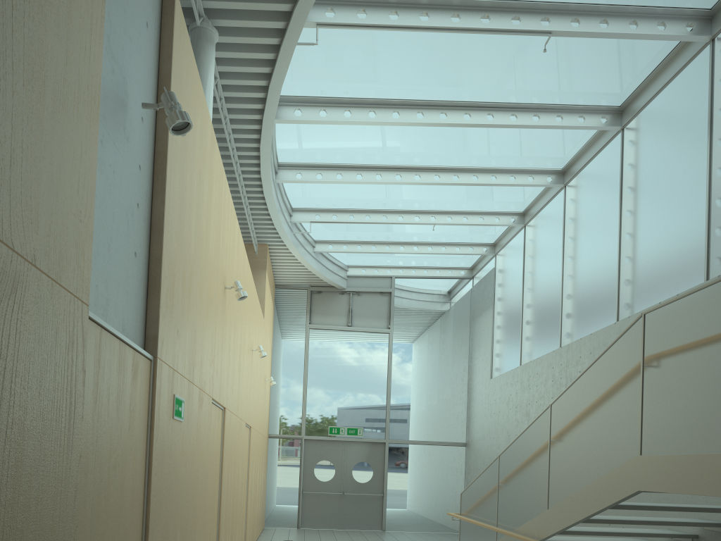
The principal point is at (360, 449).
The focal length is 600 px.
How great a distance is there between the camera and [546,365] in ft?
32.1

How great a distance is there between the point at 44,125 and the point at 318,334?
40.8ft

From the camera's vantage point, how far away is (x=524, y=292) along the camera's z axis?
432 inches

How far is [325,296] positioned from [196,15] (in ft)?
30.8

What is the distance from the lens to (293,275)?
13.2m

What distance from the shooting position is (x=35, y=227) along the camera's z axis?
1.76m

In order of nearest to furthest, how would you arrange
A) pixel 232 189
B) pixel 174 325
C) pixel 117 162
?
pixel 117 162 < pixel 174 325 < pixel 232 189

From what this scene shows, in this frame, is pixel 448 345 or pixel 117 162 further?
pixel 448 345

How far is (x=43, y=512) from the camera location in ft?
6.21

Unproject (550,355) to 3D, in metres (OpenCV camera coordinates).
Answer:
(3.05, -1.51, 9.62)

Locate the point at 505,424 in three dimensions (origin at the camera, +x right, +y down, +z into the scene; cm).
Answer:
(281, -49, 1163)

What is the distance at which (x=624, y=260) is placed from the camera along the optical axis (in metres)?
7.54

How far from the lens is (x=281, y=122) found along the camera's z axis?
288 inches

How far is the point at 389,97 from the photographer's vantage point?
7.26 metres

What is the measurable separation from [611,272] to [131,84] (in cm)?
668

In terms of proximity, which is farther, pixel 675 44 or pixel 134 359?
pixel 675 44

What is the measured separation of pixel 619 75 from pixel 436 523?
9.59 m

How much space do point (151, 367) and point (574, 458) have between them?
361cm

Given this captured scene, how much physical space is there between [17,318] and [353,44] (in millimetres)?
6073

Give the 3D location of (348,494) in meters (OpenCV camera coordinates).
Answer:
(-0.27, 1.07, 14.12)

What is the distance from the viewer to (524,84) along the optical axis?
7058mm

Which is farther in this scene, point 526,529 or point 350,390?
point 350,390

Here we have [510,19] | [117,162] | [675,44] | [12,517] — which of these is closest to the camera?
[12,517]
